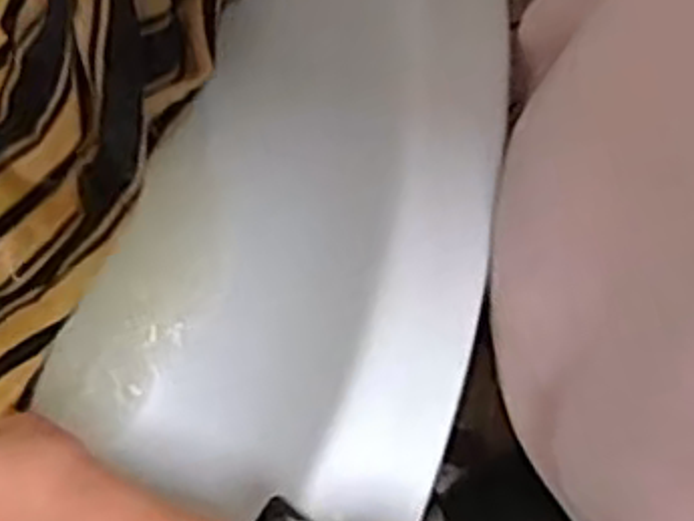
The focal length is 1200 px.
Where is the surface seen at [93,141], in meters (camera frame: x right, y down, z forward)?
(-0.133, -0.062, 0.622)

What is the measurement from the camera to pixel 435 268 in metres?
0.609

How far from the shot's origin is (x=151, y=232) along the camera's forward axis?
694mm

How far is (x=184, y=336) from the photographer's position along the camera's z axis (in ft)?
2.187

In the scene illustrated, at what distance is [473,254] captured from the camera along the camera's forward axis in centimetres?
59.6

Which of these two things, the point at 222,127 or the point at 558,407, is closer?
the point at 558,407

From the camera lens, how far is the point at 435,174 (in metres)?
0.630

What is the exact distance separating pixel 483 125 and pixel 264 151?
5.61 inches

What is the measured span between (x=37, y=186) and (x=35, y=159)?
0.55 inches

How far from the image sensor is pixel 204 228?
27.11 inches

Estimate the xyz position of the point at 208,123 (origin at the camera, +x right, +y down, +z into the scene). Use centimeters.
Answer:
(-8.2, -8.1, 70.4)

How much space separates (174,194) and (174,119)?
0.146 feet

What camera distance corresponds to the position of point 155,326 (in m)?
0.671

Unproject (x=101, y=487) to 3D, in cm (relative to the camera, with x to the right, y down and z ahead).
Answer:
(-9.7, 9.0, 47.5)

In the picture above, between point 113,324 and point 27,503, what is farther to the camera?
point 113,324

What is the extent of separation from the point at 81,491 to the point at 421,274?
0.708 ft

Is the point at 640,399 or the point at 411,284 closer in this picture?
the point at 640,399

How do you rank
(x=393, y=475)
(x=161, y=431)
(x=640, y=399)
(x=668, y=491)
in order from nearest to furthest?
(x=668, y=491) < (x=640, y=399) < (x=393, y=475) < (x=161, y=431)

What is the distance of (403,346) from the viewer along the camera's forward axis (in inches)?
23.64

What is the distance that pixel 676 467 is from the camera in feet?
1.199

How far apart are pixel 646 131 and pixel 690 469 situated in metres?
0.118

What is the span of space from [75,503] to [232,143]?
11.02 inches

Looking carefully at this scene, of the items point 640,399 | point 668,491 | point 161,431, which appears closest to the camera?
point 668,491
